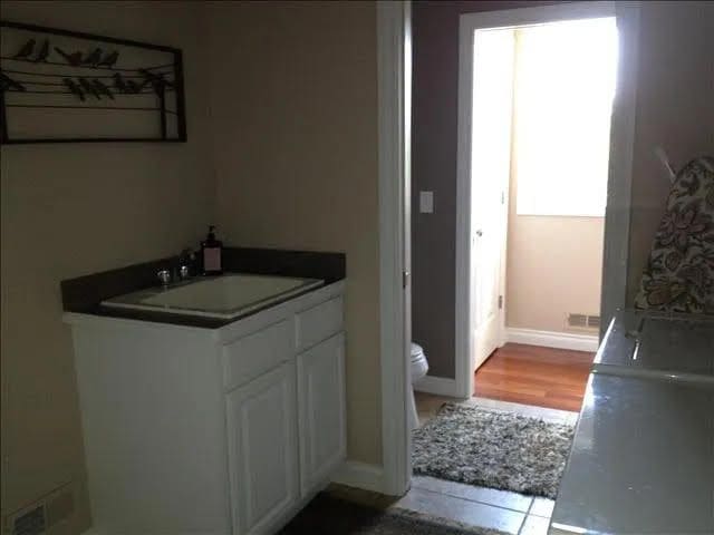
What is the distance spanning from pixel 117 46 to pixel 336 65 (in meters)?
0.73

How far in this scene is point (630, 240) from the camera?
212 centimetres

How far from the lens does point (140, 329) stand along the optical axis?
1986 millimetres

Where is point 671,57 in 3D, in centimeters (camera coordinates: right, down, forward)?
(90, -60, 196)

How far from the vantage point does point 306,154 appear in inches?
100

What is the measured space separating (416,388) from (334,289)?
58.3 inches

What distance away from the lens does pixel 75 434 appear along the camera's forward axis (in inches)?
84.4

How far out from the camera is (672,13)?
196 cm

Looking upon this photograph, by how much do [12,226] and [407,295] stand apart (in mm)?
1332

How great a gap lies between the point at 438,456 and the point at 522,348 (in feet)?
5.91

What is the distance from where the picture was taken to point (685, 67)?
195cm

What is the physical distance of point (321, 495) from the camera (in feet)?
8.64

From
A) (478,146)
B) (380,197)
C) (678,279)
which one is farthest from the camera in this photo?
(478,146)

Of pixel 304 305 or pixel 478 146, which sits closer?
pixel 304 305

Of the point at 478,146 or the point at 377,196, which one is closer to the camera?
the point at 377,196

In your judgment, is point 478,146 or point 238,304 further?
point 478,146

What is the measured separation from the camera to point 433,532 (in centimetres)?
239

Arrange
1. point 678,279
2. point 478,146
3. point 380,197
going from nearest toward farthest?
point 678,279, point 380,197, point 478,146

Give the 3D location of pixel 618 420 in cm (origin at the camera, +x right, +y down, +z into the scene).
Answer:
(47, 28, 123)

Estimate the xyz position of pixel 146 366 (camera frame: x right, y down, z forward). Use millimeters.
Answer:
(-620, 291, 2016)

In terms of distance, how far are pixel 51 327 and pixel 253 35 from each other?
1.27 meters

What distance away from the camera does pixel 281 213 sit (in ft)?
8.64

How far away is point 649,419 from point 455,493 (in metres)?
1.56
